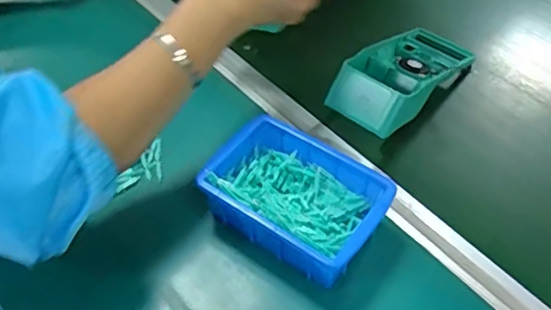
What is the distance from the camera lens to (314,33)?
2.390 ft

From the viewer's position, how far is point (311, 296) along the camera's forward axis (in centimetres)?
46.2

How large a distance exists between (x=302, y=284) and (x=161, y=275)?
118 millimetres

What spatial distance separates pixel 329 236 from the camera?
0.468m

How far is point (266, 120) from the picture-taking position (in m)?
0.511

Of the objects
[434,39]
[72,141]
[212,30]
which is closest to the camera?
[72,141]

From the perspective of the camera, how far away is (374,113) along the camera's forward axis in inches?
21.50

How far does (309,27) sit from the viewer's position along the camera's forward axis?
72.4cm

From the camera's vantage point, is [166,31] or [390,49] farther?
[390,49]

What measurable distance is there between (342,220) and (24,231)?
24.4cm

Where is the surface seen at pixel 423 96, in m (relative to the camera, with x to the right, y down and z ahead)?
(0.146, -0.057, 0.561)

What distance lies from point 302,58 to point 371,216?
32.8cm

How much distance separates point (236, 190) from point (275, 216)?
0.136 feet

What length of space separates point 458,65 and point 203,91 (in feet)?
0.883

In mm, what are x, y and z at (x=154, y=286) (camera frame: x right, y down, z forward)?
(-100, 109, 473)

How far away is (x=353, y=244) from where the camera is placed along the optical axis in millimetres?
433

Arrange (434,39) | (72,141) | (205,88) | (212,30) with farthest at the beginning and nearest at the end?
(434,39) → (205,88) → (212,30) → (72,141)

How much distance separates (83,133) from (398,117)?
29.6 cm

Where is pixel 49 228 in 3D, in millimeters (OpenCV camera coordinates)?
(-161, 52, 405)

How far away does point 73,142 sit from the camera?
0.392 meters

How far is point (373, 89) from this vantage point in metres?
0.542

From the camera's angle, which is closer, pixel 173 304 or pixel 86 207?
pixel 86 207

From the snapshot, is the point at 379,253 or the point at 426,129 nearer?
the point at 379,253
